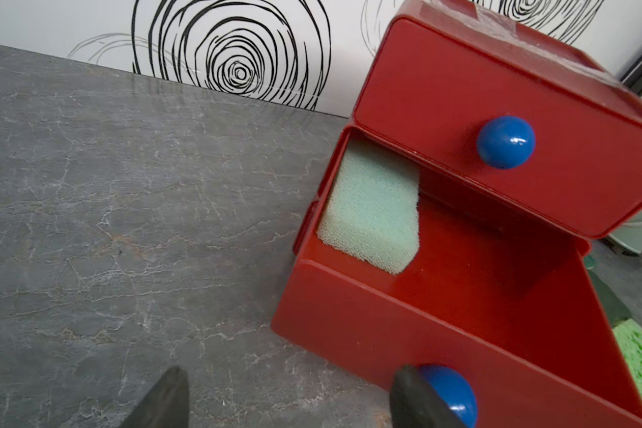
**If someone behind the camera can't find the round blue knob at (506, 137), should I say check to the right or left of the light green sponge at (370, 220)?
1: left 2: right**
2: right

**If you walked around to the far side and faced the camera, would the round blue knob be on your left or right relative to the light green sponge?
1: right 2: left**
2: left

